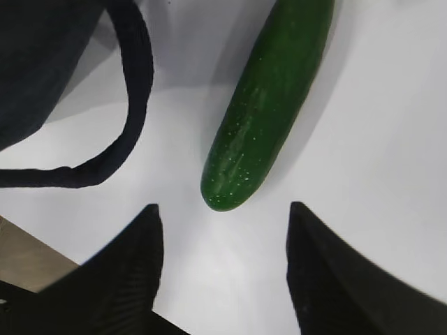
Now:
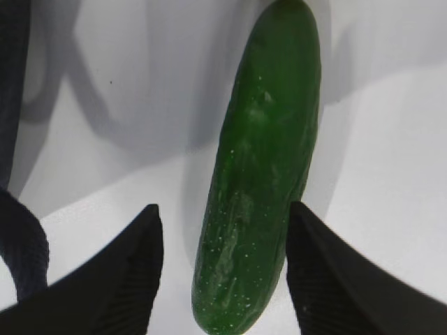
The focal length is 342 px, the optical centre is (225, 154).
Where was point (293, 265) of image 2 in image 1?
on the gripper
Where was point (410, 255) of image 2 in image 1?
[350, 180]
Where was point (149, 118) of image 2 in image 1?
[198, 46]
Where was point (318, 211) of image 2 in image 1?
[297, 138]
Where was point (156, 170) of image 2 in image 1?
[191, 85]
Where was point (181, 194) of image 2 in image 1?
[205, 107]
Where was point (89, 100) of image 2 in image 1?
[157, 22]
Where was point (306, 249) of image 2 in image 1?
on the gripper
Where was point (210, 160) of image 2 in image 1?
[233, 86]
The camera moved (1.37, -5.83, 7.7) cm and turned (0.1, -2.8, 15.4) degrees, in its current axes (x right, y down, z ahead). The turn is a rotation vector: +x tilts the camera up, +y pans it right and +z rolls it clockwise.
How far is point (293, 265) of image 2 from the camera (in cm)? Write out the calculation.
Match in image 1: it moves with the camera, so can't triangulate
Depth ~ 10.6 cm
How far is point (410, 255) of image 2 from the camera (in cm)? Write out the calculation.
Match in image 1: (350, 180)
Lens distortion: small
Corrected for the turn = (350, 180) rotated by (-0.1, 2.8, -15.4) degrees = (372, 144)
Shift in y = 144 - 255 = -111 px
Pixels from centre = 144 - 154 = -10 px
Depth = (focal length * move down - pixels from centre * move ahead) / shift = (342 * (-5.83) - (-10) * 7.7) / (-111) = (-1993.86 - (-77)) / (-111) = -1916.86 / (-111) = 17.3 cm
